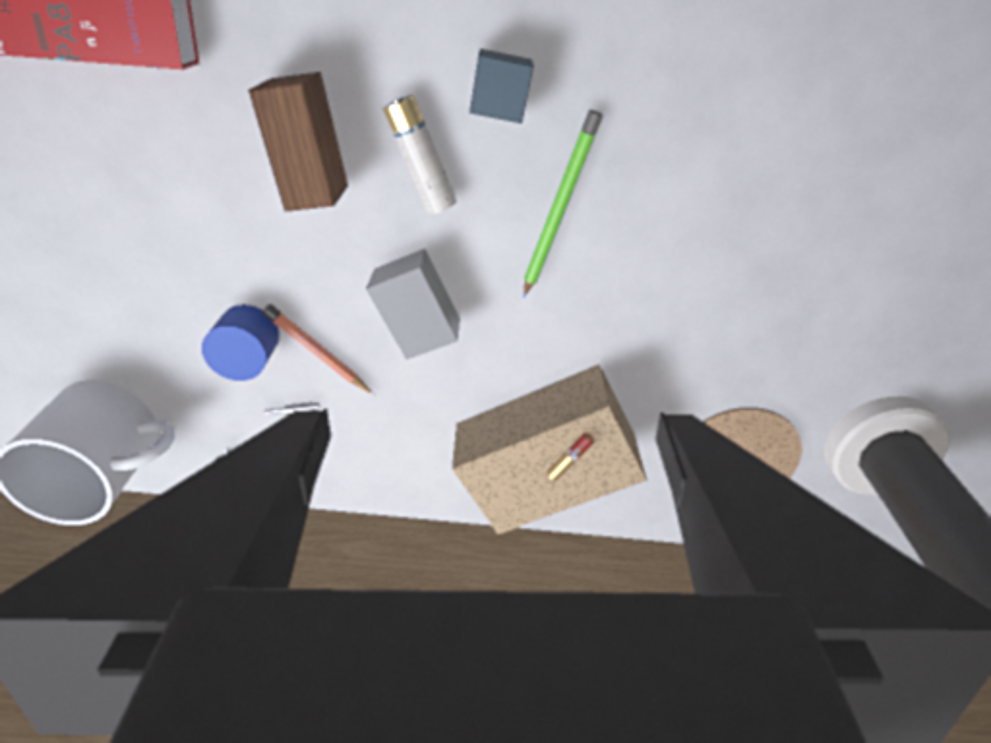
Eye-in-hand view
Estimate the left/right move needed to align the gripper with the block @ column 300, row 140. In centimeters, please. left by 11.3 cm
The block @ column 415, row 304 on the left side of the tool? yes
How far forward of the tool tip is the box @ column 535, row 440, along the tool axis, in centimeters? approx. 26.1 cm
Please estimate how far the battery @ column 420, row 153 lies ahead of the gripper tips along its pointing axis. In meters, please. approx. 0.304 m
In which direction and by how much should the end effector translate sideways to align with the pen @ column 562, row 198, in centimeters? right by 4.3 cm
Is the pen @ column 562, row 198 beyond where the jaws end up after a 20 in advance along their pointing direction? no
